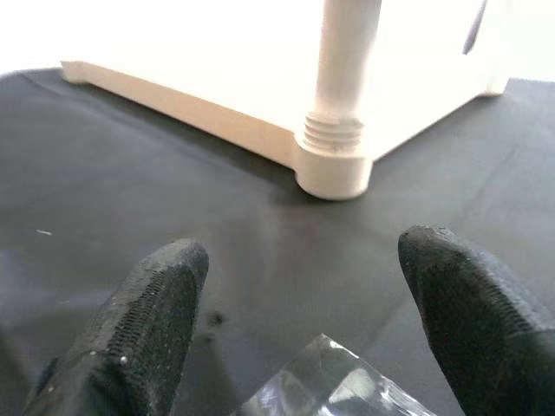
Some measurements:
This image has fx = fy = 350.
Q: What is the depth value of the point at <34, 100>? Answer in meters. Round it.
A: 0.45 m
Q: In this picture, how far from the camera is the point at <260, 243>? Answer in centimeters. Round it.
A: 22 cm
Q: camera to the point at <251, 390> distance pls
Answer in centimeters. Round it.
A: 14 cm
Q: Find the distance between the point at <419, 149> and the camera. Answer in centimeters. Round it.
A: 34 cm
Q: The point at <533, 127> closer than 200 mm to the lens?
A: no
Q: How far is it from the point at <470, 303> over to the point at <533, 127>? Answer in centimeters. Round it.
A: 43 cm
